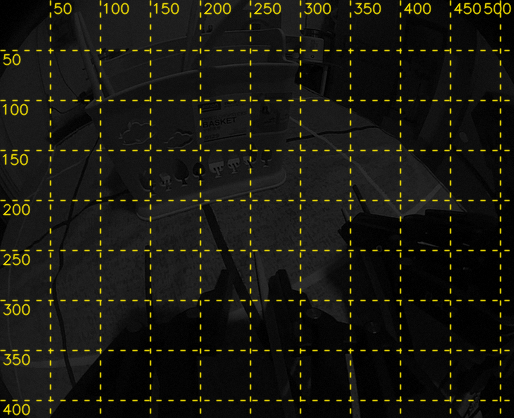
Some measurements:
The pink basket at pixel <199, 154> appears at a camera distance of 13.3 cm.
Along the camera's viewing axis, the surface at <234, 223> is 15.2 cm out.
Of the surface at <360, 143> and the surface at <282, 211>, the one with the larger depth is the surface at <360, 143>.
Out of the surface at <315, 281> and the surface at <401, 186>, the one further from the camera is the surface at <401, 186>.
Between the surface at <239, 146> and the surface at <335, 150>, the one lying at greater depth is the surface at <335, 150>.
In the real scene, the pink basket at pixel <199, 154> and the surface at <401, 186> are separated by 22.2 cm, point to point.
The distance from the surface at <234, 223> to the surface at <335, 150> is 16.2 cm.
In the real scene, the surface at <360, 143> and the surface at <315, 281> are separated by 21.9 cm, point to point.
